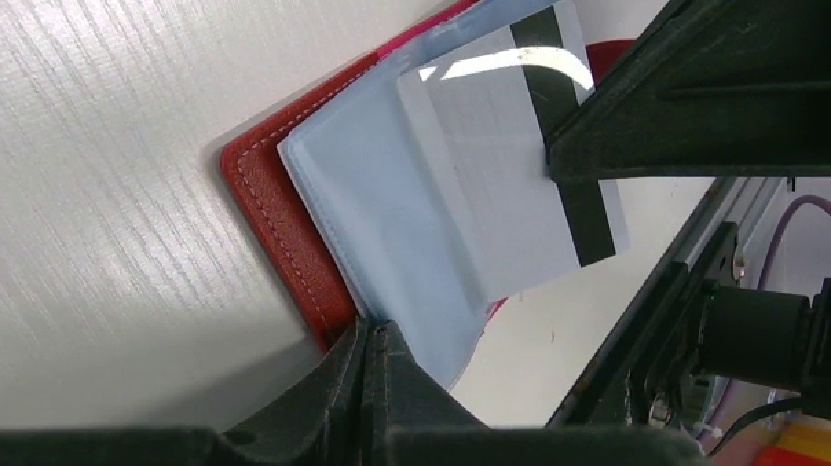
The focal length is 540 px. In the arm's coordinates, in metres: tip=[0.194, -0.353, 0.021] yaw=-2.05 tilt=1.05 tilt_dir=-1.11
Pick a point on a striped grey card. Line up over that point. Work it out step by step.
Striped grey card: at (483, 103)
Where the gripper would land: (354, 329)
Offset right in the image: about 0.035 m
Offset up in the image: about 0.065 m
Image right, in the arm's axes = (cos(yaw), sin(yaw)) = (cos(-2.05), sin(-2.05)) = (-0.461, -0.887)
Image up, in the arm's axes = (-sin(yaw), cos(yaw)) = (0.887, -0.461)
Move = offset right * image right + offset up * image up = 0.035 * (-0.461, -0.887) + 0.065 * (0.887, -0.461) = (0.042, -0.061) m
Target = tip + move = (0.194, -0.353) + (0.042, -0.061) = (0.236, -0.414) m
Distance to move = sqrt(0.042^2 + (-0.061)^2) = 0.074 m
Lined up before moving (within 0.02 m)? 0.074 >= 0.02, so no
